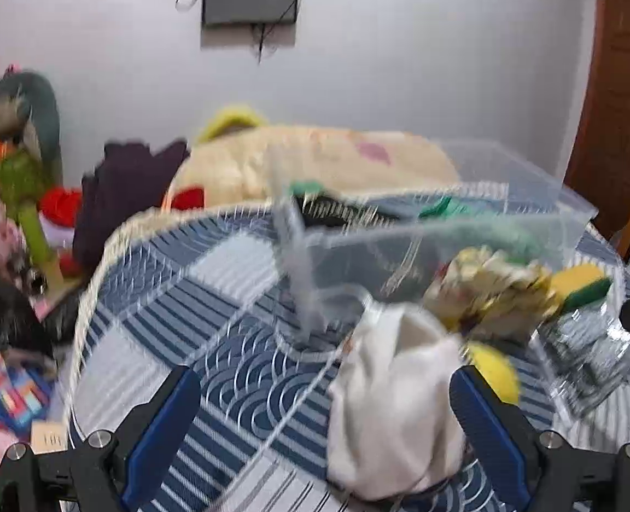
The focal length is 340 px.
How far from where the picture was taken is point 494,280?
0.552ft

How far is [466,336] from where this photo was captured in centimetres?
20.0

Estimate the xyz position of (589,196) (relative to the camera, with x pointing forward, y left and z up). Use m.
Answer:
(1.637, -1.789, 0.433)

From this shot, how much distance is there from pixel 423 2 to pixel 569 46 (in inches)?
44.14

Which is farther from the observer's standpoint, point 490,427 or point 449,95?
point 449,95

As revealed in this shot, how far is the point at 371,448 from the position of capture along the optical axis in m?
0.114

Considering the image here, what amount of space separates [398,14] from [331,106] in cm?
57.9

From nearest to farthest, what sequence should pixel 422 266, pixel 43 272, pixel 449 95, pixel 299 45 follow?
1. pixel 422 266
2. pixel 43 272
3. pixel 299 45
4. pixel 449 95

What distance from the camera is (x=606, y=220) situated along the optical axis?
1517 mm

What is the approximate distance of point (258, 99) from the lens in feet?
4.544

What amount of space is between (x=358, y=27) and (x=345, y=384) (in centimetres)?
157.8

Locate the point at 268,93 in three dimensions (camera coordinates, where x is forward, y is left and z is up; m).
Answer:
(1.379, 0.210, 0.733)

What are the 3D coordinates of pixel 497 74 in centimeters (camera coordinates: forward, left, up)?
(146.7, -99.4, 102.7)

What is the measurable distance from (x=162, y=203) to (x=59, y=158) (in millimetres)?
1202

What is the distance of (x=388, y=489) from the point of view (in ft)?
0.361

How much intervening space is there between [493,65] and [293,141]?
4.750ft

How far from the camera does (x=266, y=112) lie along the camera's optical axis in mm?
1427

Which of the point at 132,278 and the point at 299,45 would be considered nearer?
the point at 132,278

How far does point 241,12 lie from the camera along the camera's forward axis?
108.3 cm

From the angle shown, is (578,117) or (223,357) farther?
(578,117)

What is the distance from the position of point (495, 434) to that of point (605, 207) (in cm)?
231.4

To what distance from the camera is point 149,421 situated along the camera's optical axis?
0.238 ft

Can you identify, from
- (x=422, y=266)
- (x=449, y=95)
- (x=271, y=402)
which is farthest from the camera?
(x=449, y=95)
